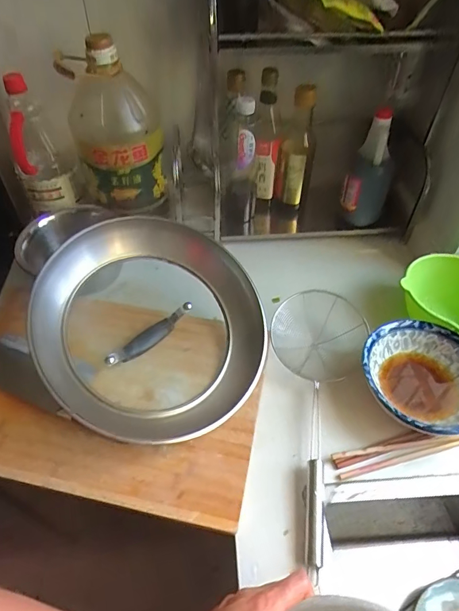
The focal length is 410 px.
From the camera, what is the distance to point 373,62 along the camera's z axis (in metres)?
0.667

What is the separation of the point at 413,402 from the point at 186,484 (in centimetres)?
35.4

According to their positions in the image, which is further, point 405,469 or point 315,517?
point 405,469

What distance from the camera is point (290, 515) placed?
0.510m

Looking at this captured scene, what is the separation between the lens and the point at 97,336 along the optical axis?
662mm

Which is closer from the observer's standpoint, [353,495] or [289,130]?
[353,495]

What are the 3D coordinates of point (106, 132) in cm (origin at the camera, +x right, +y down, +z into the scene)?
(-21.6, -30.4, 72.0)

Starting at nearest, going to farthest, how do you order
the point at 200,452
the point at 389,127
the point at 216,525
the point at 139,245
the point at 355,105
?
the point at 216,525
the point at 200,452
the point at 139,245
the point at 389,127
the point at 355,105

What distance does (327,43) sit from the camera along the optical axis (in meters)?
0.618

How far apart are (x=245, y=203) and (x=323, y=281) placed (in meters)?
0.224

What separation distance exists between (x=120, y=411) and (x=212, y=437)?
0.129 m

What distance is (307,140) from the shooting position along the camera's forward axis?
75.5cm

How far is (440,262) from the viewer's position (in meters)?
0.661

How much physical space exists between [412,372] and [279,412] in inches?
8.49

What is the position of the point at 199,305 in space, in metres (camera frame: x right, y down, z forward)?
(-0.051, -0.001, 0.691)

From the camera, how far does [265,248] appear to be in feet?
2.710

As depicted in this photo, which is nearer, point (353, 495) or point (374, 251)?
point (353, 495)

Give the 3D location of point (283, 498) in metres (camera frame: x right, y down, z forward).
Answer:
(0.070, 0.248, 0.527)

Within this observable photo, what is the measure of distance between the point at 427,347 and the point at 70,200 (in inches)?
26.61

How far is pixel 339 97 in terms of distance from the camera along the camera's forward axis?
752 millimetres

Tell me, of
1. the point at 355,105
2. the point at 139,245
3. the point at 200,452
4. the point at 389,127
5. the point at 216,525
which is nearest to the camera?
the point at 216,525

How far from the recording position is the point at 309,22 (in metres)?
0.594

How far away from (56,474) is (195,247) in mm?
368
